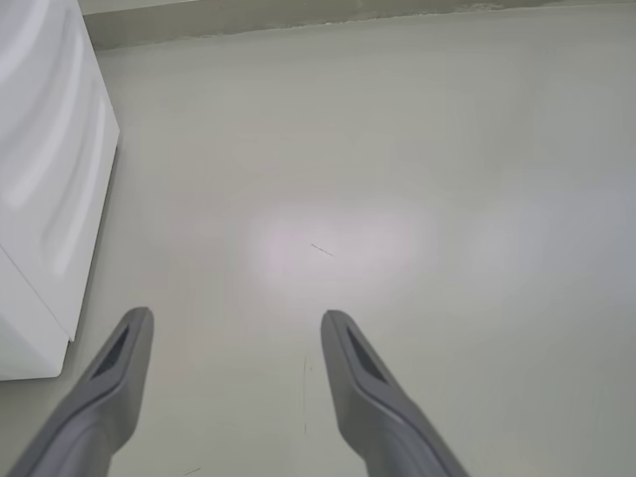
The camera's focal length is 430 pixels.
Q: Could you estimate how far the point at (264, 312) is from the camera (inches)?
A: 16.7 inches.
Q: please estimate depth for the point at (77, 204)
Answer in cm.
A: 41.4 centimetres.
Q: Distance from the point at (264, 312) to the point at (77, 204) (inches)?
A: 9.1 inches.
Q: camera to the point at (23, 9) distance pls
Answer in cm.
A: 32.2 centimetres.
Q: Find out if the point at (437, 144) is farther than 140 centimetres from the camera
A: No.
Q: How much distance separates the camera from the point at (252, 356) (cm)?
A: 39.2 centimetres.
